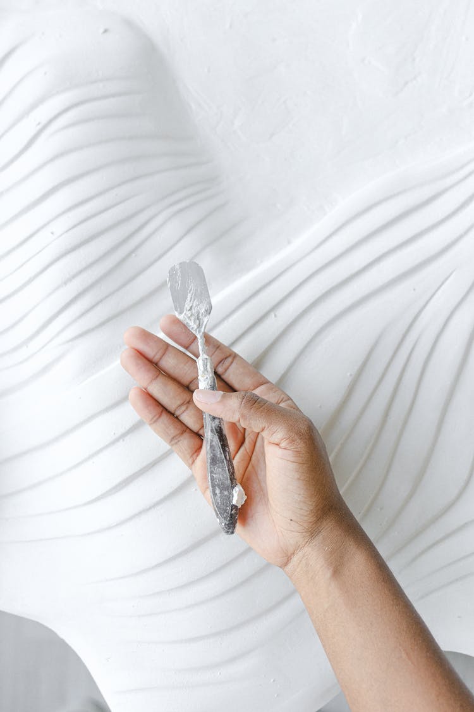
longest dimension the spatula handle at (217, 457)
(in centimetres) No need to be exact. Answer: 11 centimeters
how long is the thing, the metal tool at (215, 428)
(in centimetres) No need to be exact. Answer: 17 centimeters
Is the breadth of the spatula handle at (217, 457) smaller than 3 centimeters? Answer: yes
